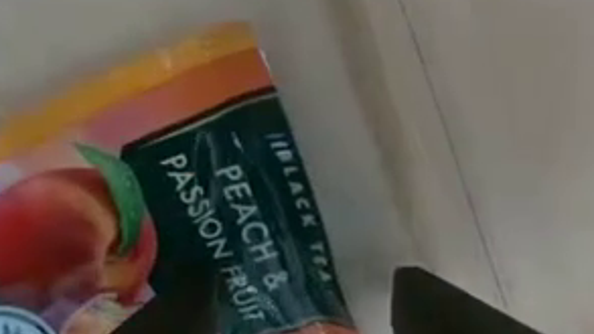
The camera sees point <246, 314> at a depth of 0.110 m.
In camera coordinates, point <394, 205> has a depth of 0.108 m.
From the viewpoint of this photo, point <359, 156> is 0.103 m away.
Measured from the camera, point <378, 314> is 0.117 m away.
The estimated depth of point <540, 39> from the camera is 0.099 m.
Point <349, 130> has a depth from the camera of 0.101 m.
The 3D distance between point <461, 268> and point <394, 205> comes to 0.018 m.
